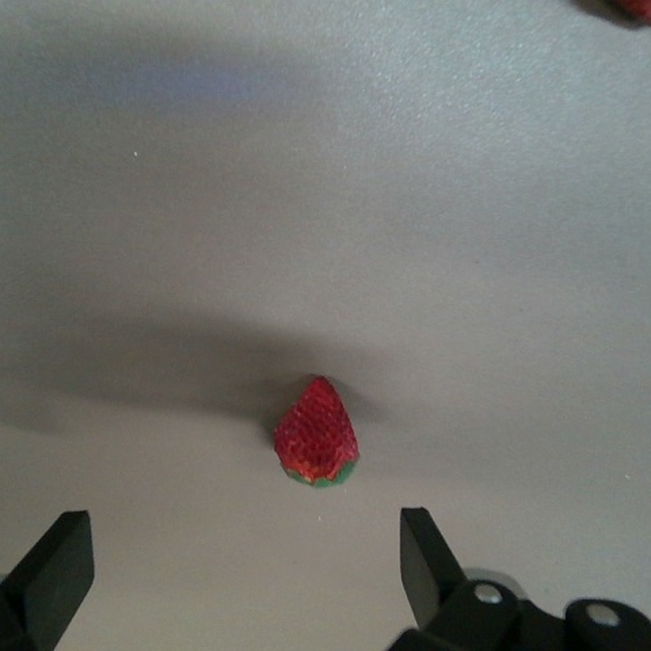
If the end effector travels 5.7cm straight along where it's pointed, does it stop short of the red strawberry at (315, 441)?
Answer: No.
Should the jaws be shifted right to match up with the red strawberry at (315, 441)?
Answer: Yes.
